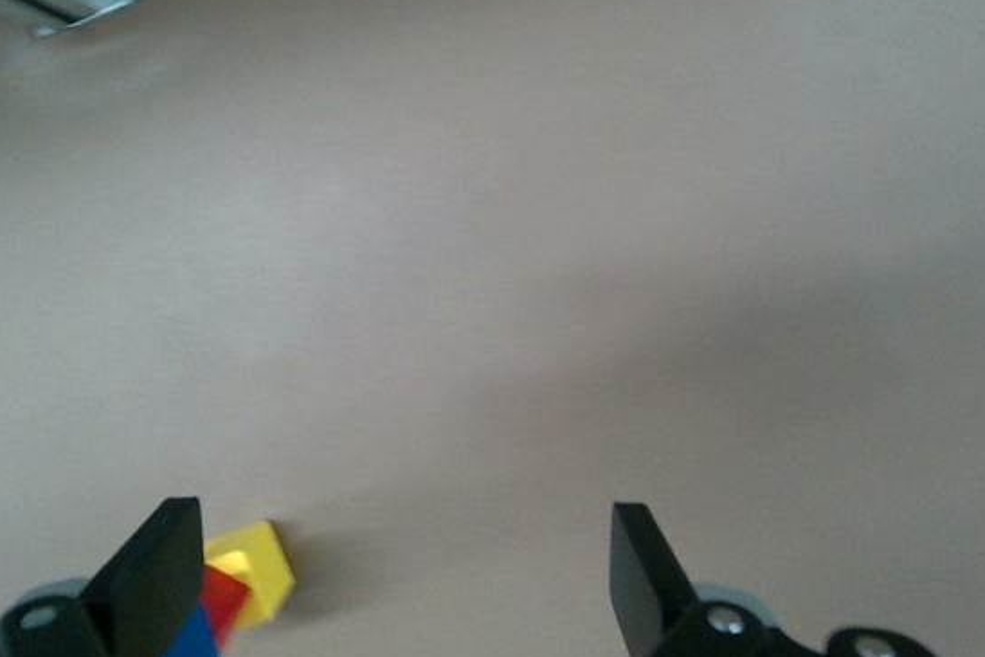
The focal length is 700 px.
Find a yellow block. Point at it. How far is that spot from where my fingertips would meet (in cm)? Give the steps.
Where the fingertips would meet: at (414, 521), depth ≈ 16.4 cm
Yellow block: at (249, 553), depth ≈ 45.0 cm
Forward = object depth - fingertip depth = 45.0 - 16.4 = 28.6 cm
Right of the fingertips ≈ -12.6 cm
Down from the fingertips ≈ 12.6 cm
Distance = √(forward² + right² + down²) = √(28.6² + (-12.6)² + 12.6²) = 33.7 cm
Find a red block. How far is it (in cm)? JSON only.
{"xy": [225, 596], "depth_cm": 42.3}
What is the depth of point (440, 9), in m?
0.456
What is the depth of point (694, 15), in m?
0.443
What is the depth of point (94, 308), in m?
0.484
